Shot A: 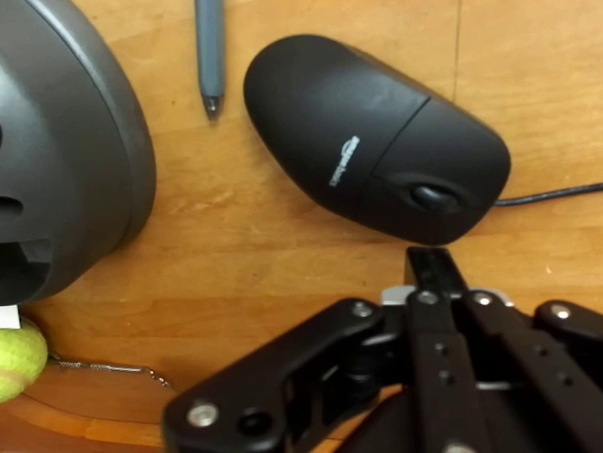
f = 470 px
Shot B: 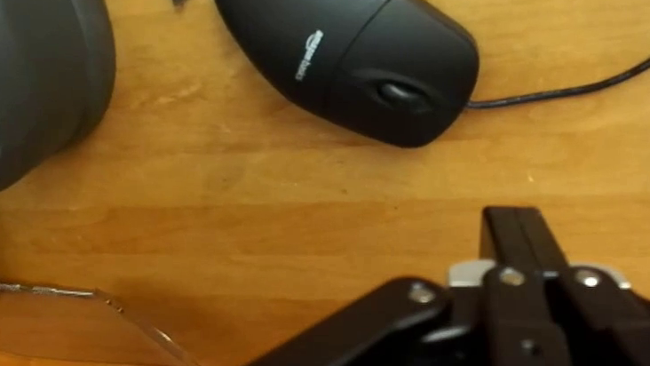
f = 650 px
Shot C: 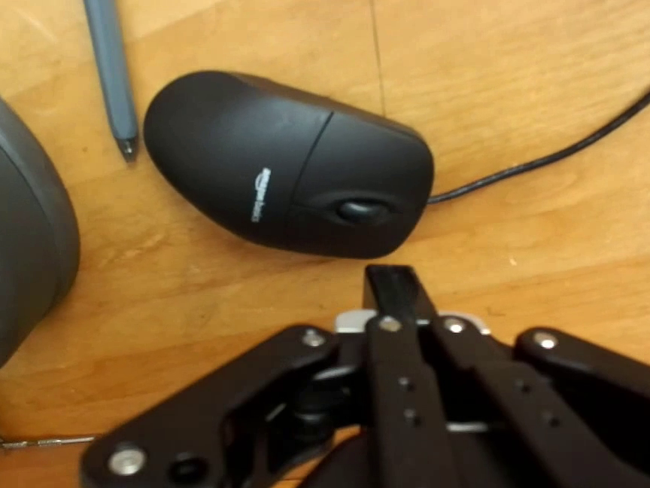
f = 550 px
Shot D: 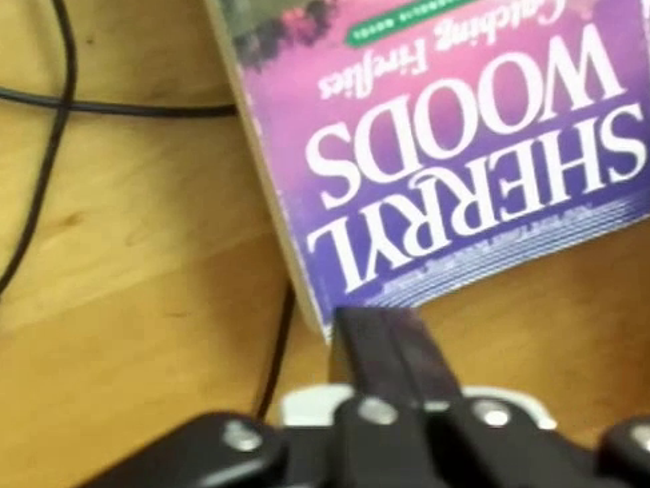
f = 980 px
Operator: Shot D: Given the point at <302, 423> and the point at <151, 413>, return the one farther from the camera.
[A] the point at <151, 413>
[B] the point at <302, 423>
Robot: [A]
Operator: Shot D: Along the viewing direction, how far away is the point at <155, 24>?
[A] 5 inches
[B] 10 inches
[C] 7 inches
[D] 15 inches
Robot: [B]
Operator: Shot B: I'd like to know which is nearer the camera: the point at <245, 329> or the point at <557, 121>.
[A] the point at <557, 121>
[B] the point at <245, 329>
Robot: [A]
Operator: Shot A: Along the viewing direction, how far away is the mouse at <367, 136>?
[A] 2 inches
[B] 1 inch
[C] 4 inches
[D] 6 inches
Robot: [D]
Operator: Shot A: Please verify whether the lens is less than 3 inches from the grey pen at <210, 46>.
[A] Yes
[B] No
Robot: [B]
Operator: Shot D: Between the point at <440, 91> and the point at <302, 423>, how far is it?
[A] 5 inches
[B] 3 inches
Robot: [A]
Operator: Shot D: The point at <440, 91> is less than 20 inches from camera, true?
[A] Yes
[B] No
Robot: [A]
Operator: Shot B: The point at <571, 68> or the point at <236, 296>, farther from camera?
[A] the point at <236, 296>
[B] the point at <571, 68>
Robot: [A]
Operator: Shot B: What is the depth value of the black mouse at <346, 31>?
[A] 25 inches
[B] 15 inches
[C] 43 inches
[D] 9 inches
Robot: [D]
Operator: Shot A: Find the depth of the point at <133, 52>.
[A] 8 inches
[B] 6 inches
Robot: [A]
